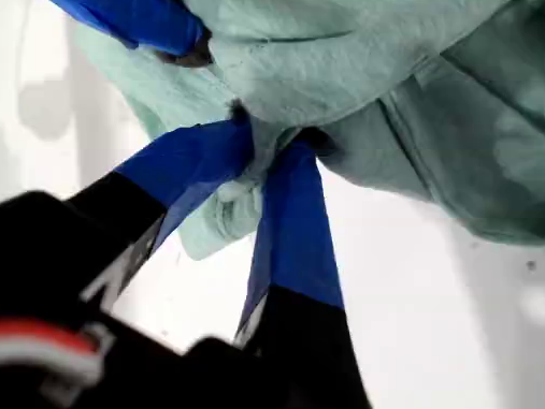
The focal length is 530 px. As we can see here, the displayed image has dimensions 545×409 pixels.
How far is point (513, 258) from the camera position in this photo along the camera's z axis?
0.763 ft

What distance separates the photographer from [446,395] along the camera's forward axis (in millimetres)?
264

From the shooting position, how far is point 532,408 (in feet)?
0.795

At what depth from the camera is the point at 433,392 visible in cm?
26.8

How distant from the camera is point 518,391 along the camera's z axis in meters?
0.244
